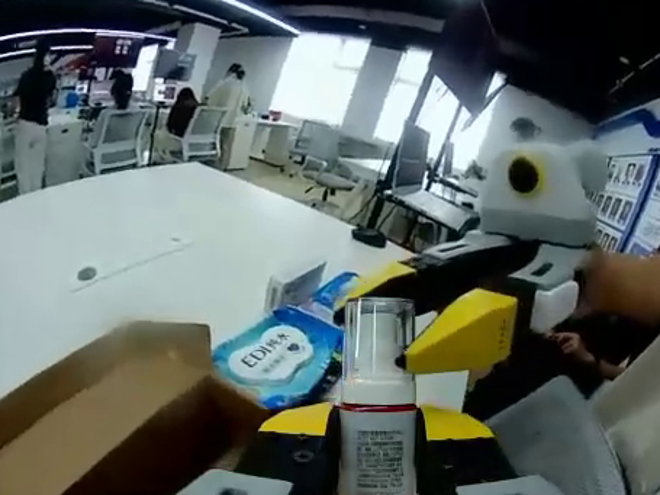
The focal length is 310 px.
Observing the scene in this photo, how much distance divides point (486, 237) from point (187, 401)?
0.256 m

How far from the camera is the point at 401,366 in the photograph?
9.9 centimetres

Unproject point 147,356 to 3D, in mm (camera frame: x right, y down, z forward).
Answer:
(-211, 115, 285)

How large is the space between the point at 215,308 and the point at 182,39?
6.057 meters

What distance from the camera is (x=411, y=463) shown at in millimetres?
85

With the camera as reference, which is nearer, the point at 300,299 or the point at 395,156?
the point at 300,299

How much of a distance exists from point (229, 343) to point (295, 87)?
5.044 meters

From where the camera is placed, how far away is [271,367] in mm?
306

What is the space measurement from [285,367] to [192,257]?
0.334 m

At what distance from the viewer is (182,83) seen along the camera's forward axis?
2956mm

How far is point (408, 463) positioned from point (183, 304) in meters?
0.419

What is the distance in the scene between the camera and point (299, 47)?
440.6 centimetres

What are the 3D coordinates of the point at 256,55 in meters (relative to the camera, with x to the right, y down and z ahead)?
(-1.466, -3.440, 4.649)

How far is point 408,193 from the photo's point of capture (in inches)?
41.34

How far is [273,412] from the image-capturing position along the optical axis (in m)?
0.210

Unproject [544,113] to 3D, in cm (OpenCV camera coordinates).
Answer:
(283.4, -191.8, 313.7)

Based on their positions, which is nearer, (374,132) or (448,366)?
(448,366)

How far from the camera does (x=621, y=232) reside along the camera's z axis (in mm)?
1613

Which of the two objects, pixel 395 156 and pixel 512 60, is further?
pixel 512 60

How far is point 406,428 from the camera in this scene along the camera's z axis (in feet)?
0.295

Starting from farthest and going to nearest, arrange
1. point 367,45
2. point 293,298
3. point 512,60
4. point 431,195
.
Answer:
point 367,45 > point 512,60 > point 431,195 > point 293,298

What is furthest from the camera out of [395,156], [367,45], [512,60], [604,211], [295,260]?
[367,45]
